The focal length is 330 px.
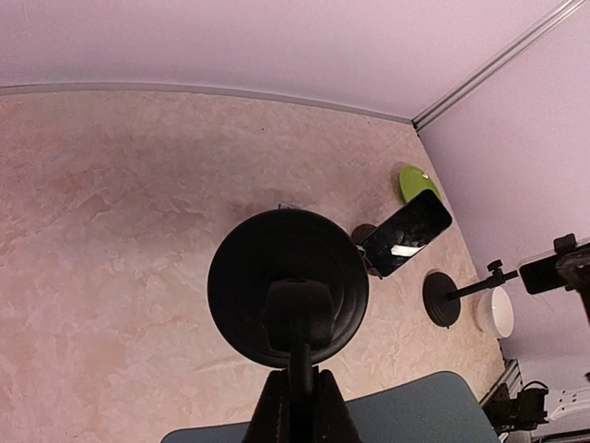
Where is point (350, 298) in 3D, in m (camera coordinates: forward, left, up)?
(0.215, -0.037, -0.052)

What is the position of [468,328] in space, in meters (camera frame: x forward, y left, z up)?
(0.626, -0.382, -0.234)

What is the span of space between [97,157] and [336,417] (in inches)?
16.59

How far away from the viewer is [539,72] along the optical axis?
1.916 feet

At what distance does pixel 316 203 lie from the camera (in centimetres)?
52.9

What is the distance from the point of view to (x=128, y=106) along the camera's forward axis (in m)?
0.41

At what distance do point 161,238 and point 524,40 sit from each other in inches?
35.27

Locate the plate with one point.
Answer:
(417, 181)

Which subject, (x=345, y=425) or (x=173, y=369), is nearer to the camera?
(x=345, y=425)

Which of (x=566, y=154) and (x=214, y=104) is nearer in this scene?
(x=214, y=104)

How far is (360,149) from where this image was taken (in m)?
0.66

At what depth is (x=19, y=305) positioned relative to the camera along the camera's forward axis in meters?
0.25

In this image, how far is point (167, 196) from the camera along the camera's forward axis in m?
0.40

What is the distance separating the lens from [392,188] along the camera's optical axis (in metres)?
0.66

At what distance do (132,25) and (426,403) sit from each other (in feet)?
1.67

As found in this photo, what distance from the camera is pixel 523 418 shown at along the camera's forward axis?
44.9cm

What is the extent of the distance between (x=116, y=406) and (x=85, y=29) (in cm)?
47.0

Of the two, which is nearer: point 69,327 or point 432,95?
point 69,327

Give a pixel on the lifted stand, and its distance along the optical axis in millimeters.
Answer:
(288, 287), 87 millimeters
